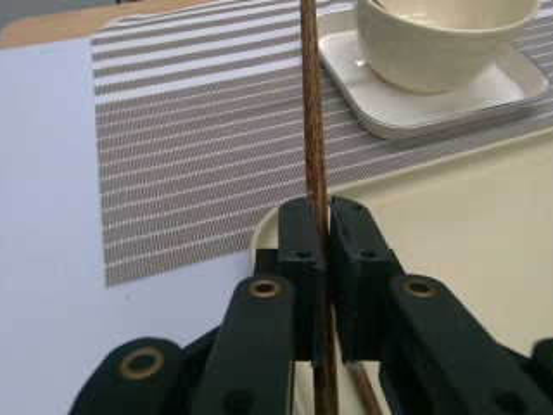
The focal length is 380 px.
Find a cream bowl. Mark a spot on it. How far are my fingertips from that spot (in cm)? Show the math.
Where the fingertips would meet: at (314, 232), depth ≈ 11.4 cm
Cream bowl: at (432, 42), depth ≈ 22.5 cm
Ahead = object depth − fingertip depth = 22.5 − 11.4 = 11.1 cm
Right of the fingertips ≈ 8.1 cm
Down from the fingertips ≈ -10.7 cm
Distance = √(ahead² + right² + down²) = √(11.1² + 8.1² + (-10.7)²) = 17.4 cm
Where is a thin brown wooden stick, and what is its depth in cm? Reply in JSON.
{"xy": [324, 370], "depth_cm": 8.5}
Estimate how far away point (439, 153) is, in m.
0.25
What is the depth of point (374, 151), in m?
0.25
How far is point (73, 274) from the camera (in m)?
0.20
